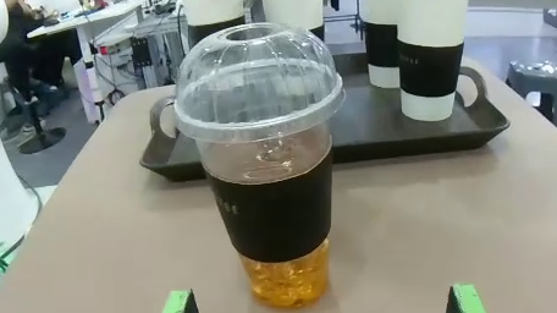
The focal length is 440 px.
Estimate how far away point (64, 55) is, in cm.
260.0
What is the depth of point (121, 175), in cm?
45.5
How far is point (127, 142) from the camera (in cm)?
52.5
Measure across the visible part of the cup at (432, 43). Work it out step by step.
Real size: about 7.1 cm
Endpoints: (398, 46), (463, 41)
Size in the image = sqrt((463 - 398)^2 + (46 - 41)^2) = 65 px
